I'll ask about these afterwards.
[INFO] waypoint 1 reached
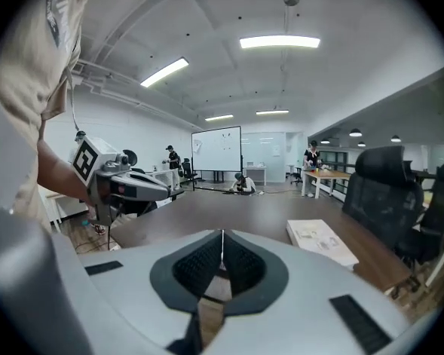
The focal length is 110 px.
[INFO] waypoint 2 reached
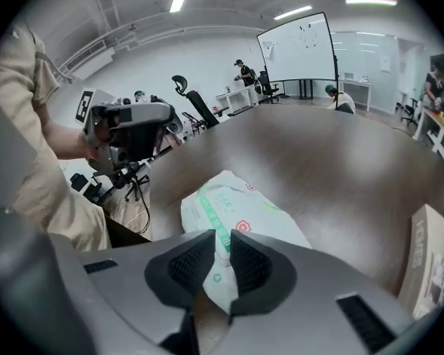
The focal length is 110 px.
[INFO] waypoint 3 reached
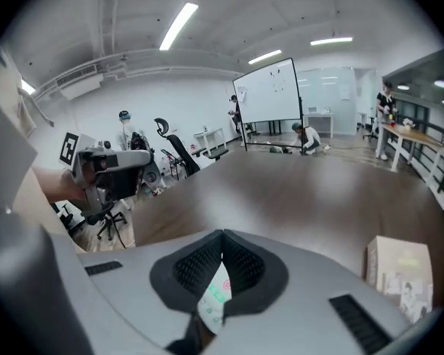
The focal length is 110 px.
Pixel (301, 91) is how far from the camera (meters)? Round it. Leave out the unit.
2.9
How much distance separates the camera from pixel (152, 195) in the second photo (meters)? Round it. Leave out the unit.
0.3
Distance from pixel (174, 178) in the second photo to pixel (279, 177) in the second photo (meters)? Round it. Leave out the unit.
0.3
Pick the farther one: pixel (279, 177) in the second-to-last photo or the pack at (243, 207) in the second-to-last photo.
pixel (279, 177) in the second-to-last photo
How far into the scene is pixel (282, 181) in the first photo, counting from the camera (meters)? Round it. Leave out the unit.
4.8
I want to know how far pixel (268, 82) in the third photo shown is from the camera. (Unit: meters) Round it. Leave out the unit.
1.4
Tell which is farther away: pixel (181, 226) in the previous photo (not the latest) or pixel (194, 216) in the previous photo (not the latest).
pixel (181, 226) in the previous photo (not the latest)
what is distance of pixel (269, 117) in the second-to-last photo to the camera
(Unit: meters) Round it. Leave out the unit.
0.5
